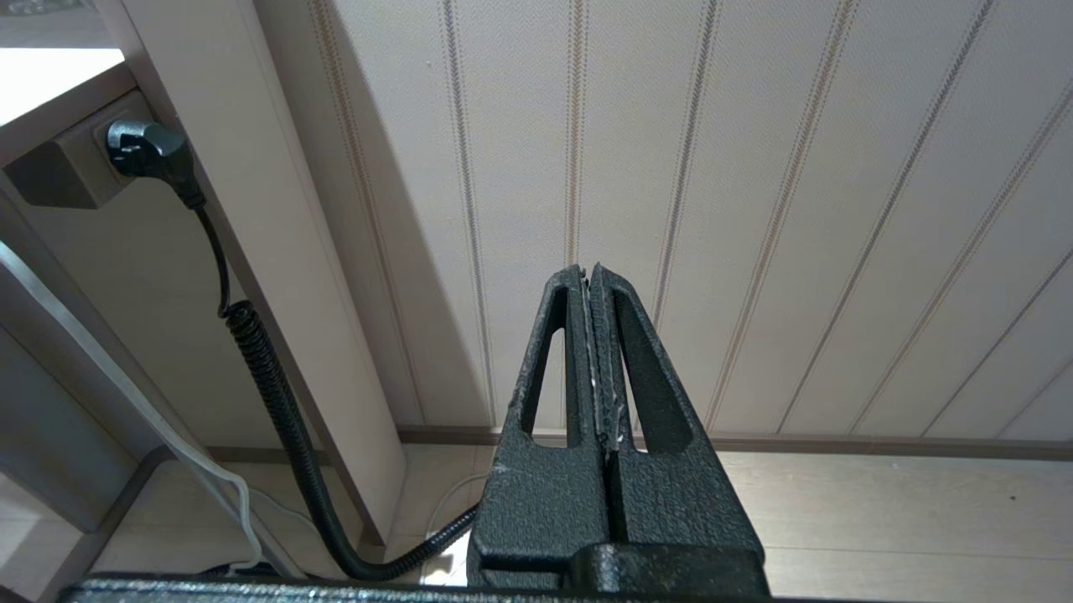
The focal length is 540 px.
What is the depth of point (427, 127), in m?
0.525
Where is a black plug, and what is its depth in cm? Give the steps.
Position in the image: (151, 153)
Opposite edges: (151, 176), (173, 132)
Apparent span = √((173 - 151)² + (176 - 132)²) = 49 px
Real span ≈ 3.3 cm
Depth = focal length · real span / apparent span = 540 · 3.3 / 49 = 36.4 cm
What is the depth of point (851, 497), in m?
0.849
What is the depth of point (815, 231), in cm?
55.1
